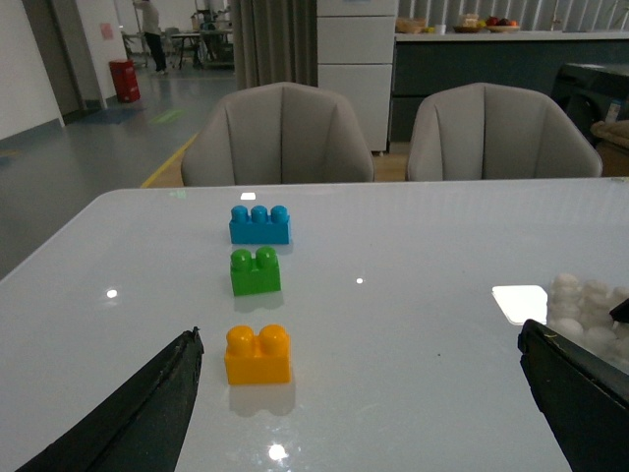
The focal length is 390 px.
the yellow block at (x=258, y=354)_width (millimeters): 64
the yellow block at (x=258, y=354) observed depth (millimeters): 378
